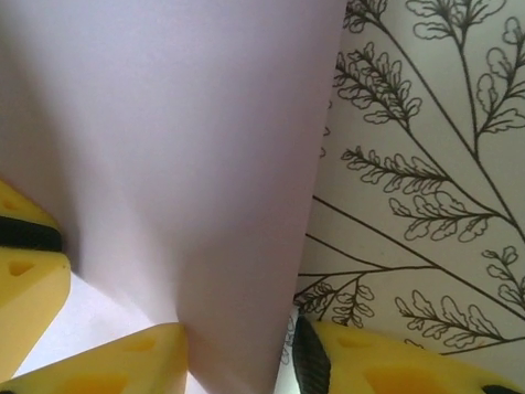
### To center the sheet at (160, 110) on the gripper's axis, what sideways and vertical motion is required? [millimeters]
left: 18 mm; up: 46 mm

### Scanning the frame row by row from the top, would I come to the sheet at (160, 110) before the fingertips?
yes

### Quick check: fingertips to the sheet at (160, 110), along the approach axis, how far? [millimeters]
approximately 17 mm

